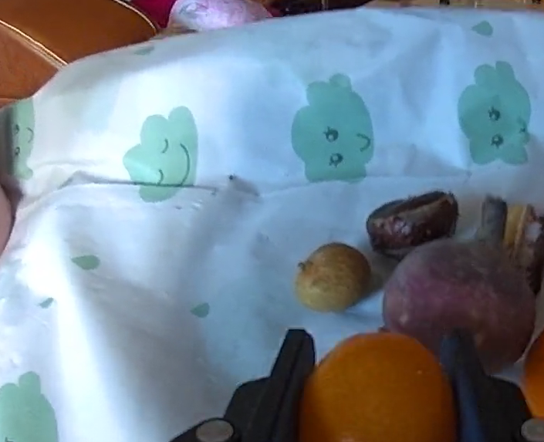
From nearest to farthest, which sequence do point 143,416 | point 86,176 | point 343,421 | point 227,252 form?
point 343,421 < point 143,416 < point 227,252 < point 86,176

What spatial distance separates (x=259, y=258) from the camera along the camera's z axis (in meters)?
0.21

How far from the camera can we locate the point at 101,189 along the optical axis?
0.832ft

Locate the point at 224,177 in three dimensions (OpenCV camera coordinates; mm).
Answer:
(-27, -24, 260)

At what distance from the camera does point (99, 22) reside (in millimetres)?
988

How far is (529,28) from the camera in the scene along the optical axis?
9.35 inches

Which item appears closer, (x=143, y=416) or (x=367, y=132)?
(x=143, y=416)

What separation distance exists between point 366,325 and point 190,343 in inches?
2.74

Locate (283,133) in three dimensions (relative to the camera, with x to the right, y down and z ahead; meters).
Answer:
(0.006, -0.048, 0.259)

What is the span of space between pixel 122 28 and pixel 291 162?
935 mm

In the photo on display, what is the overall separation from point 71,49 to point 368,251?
965mm

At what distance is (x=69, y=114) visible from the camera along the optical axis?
27.1 cm

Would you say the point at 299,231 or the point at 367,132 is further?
the point at 367,132

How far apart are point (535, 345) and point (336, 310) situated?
0.252 feet

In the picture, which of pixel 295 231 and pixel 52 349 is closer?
pixel 52 349

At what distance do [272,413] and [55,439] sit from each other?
4.60 inches

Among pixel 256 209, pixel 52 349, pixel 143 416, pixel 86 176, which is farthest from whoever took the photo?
pixel 86 176

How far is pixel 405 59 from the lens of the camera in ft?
0.81

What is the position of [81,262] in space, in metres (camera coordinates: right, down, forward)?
(-0.092, 0.019, 0.213)

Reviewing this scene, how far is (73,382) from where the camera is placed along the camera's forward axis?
16.9 centimetres

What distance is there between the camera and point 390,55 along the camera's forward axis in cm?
24.9

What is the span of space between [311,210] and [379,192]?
0.116 feet

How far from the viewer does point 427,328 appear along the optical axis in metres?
0.13
